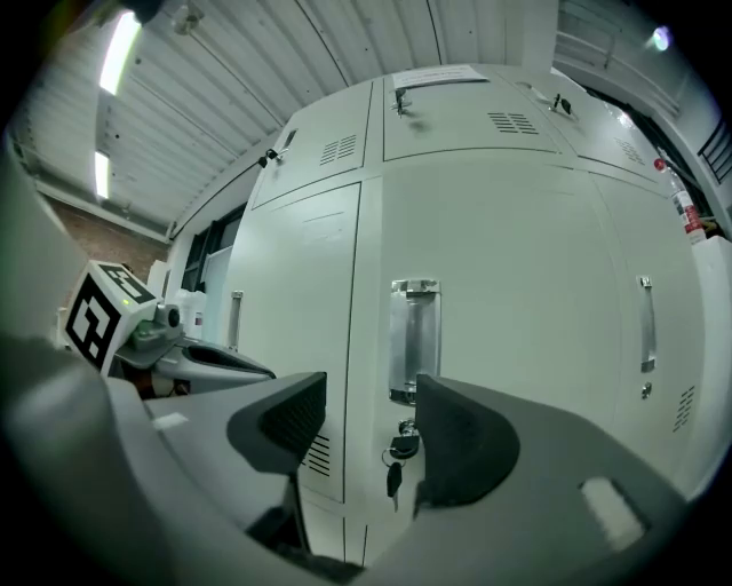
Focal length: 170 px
Can you tell how far pixel (371, 187) is from the camera? Round it. Write numbers in words. twenty centimetres
Checking: how far is pixel (411, 405) from my camera right now? Round it. Write numbers in words. thirteen centimetres
Please give distance of pixel (299, 388) from pixel (246, 177). Round it. Write numbers in words. two hundred thirty-seven centimetres
camera to pixel (299, 388) distance pls
Round it. Write numbers in words. seven centimetres
Between pixel (318, 413) and pixel (411, 405), how far is it? Round it. Write numbers in words. nine centimetres
quick check: pixel (263, 191) or pixel (318, 413) closer to cam? pixel (318, 413)
Determine whether pixel (246, 177) or pixel (331, 161) is closer to the camera. pixel (331, 161)
